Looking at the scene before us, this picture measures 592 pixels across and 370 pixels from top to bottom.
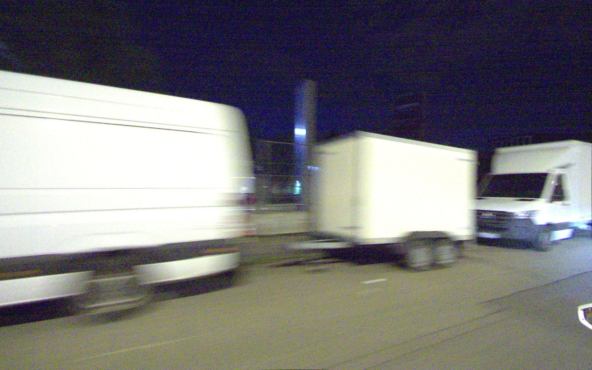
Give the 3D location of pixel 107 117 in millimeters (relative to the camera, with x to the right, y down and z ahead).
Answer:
(-2162, -765, 3445)

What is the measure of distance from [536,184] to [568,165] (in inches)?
67.6

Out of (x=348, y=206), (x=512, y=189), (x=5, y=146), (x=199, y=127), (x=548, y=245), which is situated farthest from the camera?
(x=512, y=189)

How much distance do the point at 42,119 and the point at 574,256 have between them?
10560 mm

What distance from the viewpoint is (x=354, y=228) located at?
5.40 meters

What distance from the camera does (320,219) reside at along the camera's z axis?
641 cm

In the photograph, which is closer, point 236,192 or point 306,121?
point 236,192

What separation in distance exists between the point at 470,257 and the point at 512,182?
171 inches

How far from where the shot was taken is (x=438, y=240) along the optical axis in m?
6.01

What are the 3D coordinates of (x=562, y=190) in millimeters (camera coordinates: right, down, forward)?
(7510, 83, 8635)

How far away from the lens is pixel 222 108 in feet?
13.7

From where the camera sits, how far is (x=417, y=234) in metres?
5.70

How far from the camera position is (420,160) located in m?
6.01

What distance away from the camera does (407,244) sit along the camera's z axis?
5.60 metres

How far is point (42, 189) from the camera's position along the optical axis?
121 inches

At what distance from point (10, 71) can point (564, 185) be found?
12.3m

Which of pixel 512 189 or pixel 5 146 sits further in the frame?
pixel 512 189

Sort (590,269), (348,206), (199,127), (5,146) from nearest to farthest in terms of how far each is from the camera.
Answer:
1. (5,146)
2. (199,127)
3. (348,206)
4. (590,269)

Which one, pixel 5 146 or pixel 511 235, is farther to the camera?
pixel 511 235

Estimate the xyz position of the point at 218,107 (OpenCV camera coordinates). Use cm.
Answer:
(-108, -104, 413)

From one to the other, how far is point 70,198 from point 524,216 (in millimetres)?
9636

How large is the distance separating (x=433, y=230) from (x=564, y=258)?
3.78 metres

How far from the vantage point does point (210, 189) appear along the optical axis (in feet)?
12.8
